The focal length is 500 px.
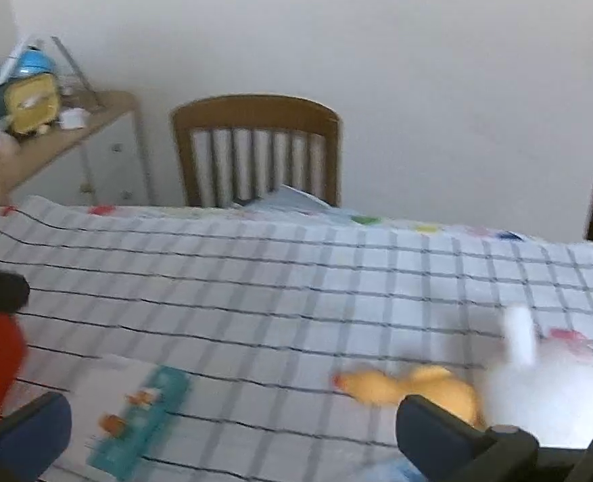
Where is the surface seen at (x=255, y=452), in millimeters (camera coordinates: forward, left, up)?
(339, 27, -151)

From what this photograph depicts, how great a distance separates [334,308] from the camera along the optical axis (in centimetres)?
49.1

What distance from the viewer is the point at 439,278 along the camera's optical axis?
0.528 m

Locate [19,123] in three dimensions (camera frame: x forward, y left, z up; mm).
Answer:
(1019, 630, 286)

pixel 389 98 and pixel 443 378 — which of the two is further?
pixel 389 98

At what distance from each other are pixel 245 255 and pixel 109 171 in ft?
2.408

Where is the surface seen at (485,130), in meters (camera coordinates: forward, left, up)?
(1.224, -0.494, 0.291)

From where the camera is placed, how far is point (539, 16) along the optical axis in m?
1.062

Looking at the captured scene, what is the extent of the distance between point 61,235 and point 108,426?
40.0cm

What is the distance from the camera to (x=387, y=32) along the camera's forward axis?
1150 mm

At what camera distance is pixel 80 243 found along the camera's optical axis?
0.630 meters

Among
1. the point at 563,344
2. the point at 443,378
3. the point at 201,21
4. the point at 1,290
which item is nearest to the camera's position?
the point at 1,290

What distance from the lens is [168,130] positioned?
4.400 ft

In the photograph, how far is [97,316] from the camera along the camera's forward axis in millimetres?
493

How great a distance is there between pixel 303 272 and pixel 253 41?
0.854 meters

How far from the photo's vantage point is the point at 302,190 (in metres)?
1.259

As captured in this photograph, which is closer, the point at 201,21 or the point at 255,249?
the point at 255,249

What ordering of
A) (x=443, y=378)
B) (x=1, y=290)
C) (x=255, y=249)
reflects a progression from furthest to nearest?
(x=255, y=249)
(x=443, y=378)
(x=1, y=290)

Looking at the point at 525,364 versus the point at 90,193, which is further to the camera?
the point at 90,193

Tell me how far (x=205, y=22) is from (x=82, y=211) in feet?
2.297

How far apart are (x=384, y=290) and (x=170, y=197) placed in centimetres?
104.1

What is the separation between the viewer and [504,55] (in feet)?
3.701

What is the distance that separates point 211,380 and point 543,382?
0.858 feet
